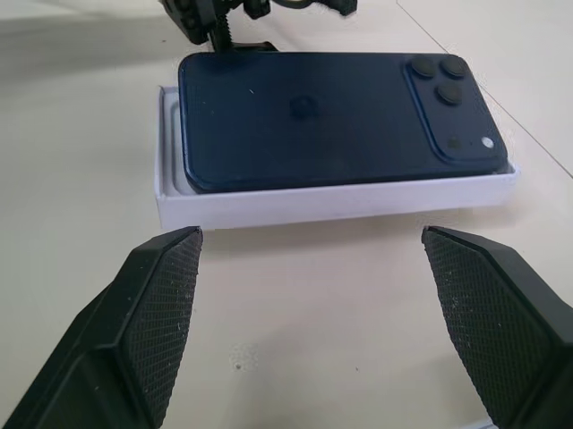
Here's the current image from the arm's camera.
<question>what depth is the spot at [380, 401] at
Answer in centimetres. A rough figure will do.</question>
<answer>13</answer>
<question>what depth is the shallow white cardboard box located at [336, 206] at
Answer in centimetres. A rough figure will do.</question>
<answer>15</answer>
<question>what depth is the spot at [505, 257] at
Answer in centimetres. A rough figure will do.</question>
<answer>7</answer>
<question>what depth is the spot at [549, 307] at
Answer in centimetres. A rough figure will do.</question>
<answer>6</answer>
